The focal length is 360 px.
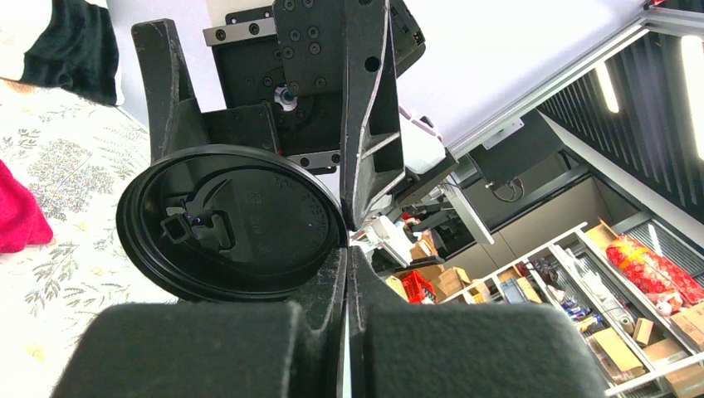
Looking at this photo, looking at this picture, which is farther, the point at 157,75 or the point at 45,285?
the point at 45,285

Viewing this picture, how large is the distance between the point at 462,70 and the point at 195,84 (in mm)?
565

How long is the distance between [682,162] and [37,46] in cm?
452.4

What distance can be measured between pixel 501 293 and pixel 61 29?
438.8 cm

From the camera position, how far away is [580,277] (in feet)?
11.983

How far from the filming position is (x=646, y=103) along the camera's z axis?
335.4 centimetres

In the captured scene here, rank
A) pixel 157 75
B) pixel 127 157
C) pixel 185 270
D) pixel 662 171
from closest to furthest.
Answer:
pixel 185 270 → pixel 157 75 → pixel 127 157 → pixel 662 171

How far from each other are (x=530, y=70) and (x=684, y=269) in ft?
12.695

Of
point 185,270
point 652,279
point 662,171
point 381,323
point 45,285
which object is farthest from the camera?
point 662,171

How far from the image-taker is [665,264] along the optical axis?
3.194 metres

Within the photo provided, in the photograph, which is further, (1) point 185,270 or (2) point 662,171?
(2) point 662,171

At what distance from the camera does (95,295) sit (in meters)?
0.435

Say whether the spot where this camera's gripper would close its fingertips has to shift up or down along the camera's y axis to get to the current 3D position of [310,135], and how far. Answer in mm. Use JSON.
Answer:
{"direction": "up", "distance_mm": 61}

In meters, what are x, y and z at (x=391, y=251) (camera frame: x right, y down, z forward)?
(0.165, 0.214, 1.568)

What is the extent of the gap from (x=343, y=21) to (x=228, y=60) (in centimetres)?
7.9

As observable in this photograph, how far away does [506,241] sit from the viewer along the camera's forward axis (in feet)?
15.931

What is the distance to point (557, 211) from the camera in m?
4.724

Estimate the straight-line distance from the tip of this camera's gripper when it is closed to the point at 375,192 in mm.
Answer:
39

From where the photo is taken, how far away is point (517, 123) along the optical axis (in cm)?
96.8

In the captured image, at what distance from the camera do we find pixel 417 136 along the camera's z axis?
0.444 m

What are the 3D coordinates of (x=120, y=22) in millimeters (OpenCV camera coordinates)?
(-433, -335, 656)

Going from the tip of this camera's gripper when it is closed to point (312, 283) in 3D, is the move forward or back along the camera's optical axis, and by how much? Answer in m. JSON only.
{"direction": "back", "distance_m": 0.050}

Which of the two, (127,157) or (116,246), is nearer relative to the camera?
(116,246)

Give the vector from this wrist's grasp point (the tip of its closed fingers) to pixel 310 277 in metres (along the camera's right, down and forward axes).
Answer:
(-0.018, 0.016, 0.015)

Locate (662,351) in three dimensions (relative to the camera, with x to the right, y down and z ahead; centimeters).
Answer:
(252.2, 122.2, 289.1)

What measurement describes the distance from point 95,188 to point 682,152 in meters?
4.380

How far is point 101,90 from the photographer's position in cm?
62.3
